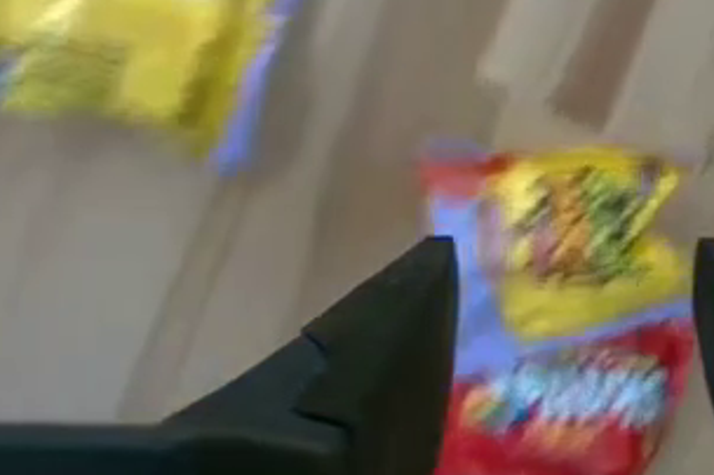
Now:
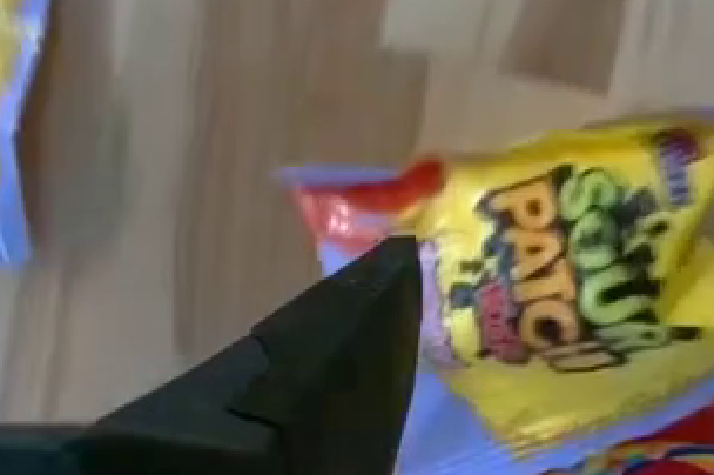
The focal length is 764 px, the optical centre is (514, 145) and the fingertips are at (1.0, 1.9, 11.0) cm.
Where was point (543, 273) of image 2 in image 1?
[571, 223]
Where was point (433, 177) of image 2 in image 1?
[506, 163]
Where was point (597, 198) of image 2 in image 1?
[607, 185]
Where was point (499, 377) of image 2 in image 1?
[526, 288]
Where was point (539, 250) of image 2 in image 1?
[570, 210]
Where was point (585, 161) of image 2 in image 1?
[601, 164]
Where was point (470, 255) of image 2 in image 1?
[527, 207]
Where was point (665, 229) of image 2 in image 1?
[641, 208]
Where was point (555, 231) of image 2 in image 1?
[582, 200]
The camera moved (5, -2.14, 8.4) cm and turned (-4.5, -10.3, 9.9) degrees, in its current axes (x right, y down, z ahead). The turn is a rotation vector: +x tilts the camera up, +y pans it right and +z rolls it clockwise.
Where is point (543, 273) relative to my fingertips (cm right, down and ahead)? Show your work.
Same point in image 1: (571, 223)
Lens distortion: small
Without the rotation = (571, 223) rotated by (4.5, 10.3, -9.9) degrees = (719, 141)
Parallax in x = 719 - 543 = 176 px
Pixels from centre = 719 - 514 = 205 px
Depth = (focal length · move right - pixels from centre · move ahead) / parallax = (764 · 5 - 205 · 8.4) / 176 = (3820 - 1722) / 176 = 2098 / 176 = 11.9 cm
Right of the camera = (x - centre x) · depth / focal length = (543 - 514) · 11.9 / 764 = 0.5 cm
Down from the camera = (y - centre y) · depth / focal length = (273 - 145) · 11.9 / 764 = 2.0 cm
Offset = (right, down, depth) - fingertips = (0.5, 2.0, 11.9) - (1.0, 1.9, 11.0) = (-0.5, 0.1, 0.9) cm
Is that point where the fingertips would close? maybe
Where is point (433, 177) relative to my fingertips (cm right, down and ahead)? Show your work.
Same point in image 1: (506, 163)
Lens distortion: small
Without the rotation = (506, 163) rotated by (4.5, 10.3, -9.9) degrees = (642, 92)
Parallax in x = 642 - 433 = 209 px
Pixels from centre = 642 - 514 = 128 px
Depth = (focal length · move right - pixels from centre · move ahead) / parallax = (764 · 5 - 128 · 8.4) / 209 = (3820 - 1075.2) / 209 = 2744.8 / 209 = 13.1 cm
Right of the camera = (x - centre x) · depth / focal length = (433 - 514) · 13.1 / 764 = -1.4 cm
Down from the camera = (y - centre y) · depth / focal length = (177 - 145) · 13.1 / 764 = 0.5 cm
Offset = (right, down, depth) - fingertips = (-1.4, 0.5, 13.1) - (1.0, 1.9, 11.0) = (-2.4, -1.4, 2.1) cm
Is that point where the fingertips would close? no
